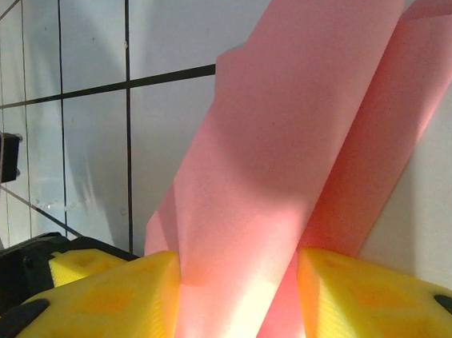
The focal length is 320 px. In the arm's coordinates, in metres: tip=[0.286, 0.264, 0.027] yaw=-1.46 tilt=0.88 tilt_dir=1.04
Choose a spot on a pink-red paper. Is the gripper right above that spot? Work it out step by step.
Pink-red paper: at (234, 210)
Going straight down, the gripper lands at: (241, 264)
Error right in the picture ≈ -0.003 m
Error up in the picture ≈ 0.015 m
Picture right, in the arm's axes = (cos(yaw), sin(yaw)) = (cos(-1.46), sin(-1.46)) = (0.111, -0.994)
Picture up, in the arm's axes = (-sin(yaw), cos(yaw)) = (0.994, 0.111)
Move = error right * picture right + error up * picture up = -0.003 * (0.111, -0.994) + 0.015 * (0.994, 0.111) = (0.015, 0.005) m
New position = tip + move = (0.286, 0.264) + (0.015, 0.005) = (0.301, 0.269) m
Distance to move = sqrt(0.015^2 + 0.005^2) = 0.016 m
Lined up (within 0.02 m)? 0.016 < 0.02, so yes
